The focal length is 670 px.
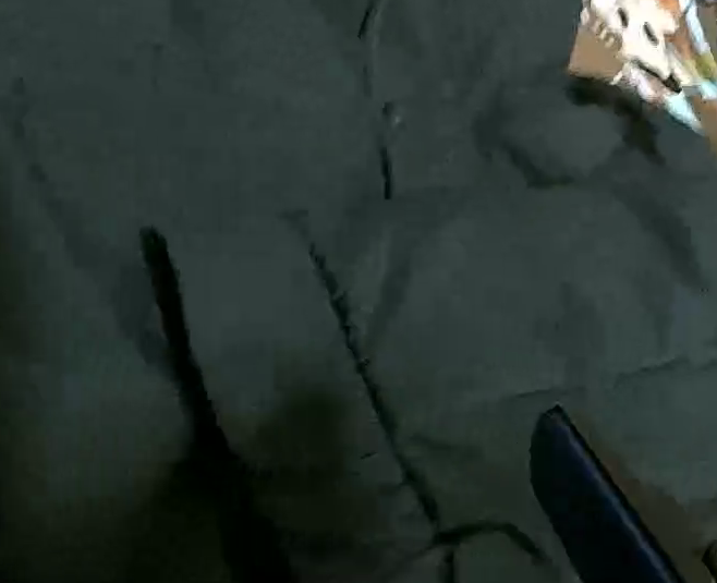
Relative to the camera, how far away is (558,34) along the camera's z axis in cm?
36.6

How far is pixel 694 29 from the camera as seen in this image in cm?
105.8

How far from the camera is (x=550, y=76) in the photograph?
0.349 m

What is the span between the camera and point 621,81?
1.572ft

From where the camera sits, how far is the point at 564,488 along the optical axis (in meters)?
0.107

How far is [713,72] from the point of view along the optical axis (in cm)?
101.7

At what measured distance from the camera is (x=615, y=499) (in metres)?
0.091

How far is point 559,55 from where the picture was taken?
0.364m
